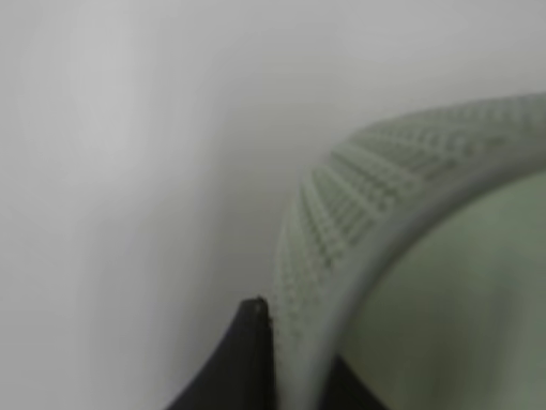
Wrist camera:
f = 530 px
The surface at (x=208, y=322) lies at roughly 9.5 inches from the camera.
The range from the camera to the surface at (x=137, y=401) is 9.6 inches.
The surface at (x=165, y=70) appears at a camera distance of 8.6 inches.
